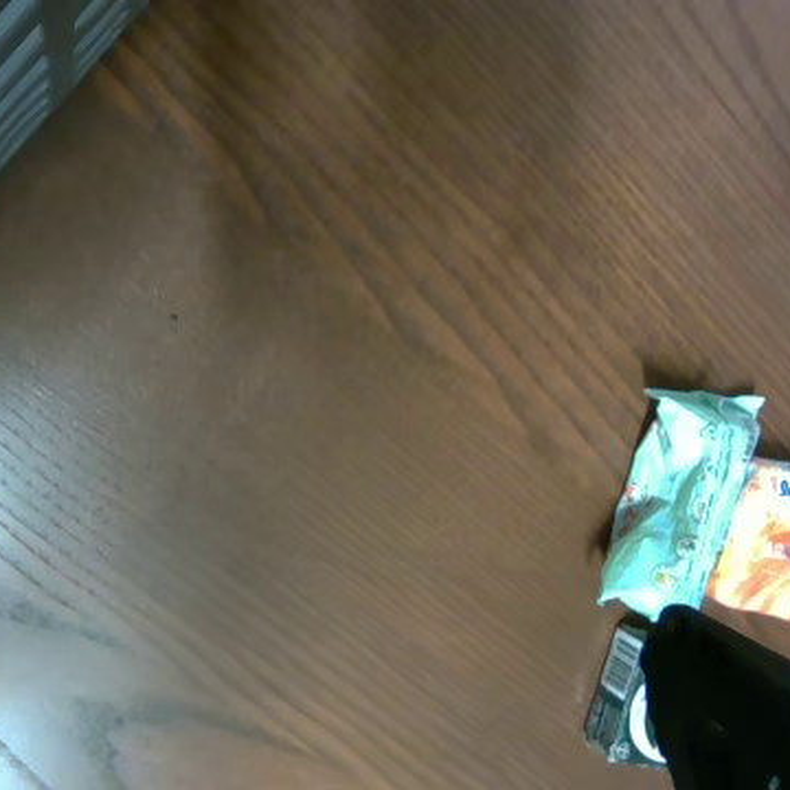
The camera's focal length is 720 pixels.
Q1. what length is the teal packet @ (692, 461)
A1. roughly 109 mm

